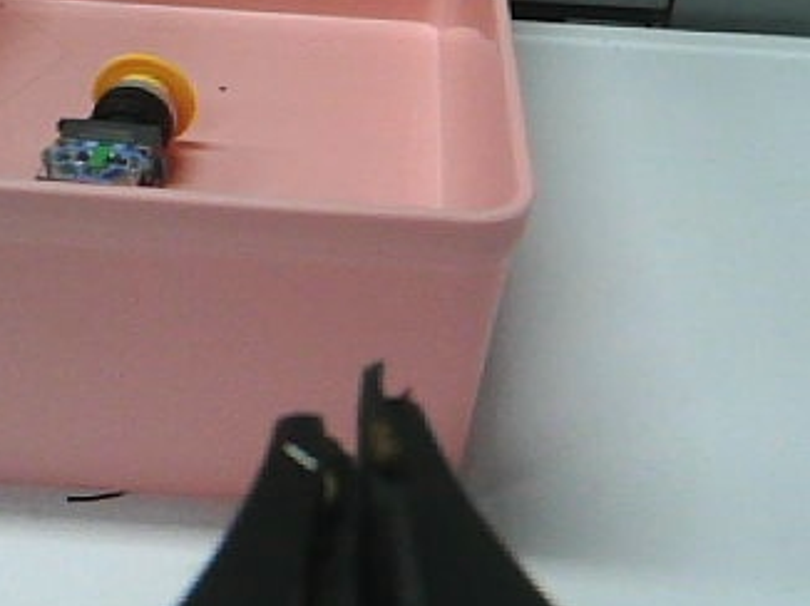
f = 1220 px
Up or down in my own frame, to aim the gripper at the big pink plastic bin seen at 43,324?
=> down
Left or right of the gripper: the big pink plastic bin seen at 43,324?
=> left
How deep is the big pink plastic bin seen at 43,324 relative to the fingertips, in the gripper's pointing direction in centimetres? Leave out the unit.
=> 16
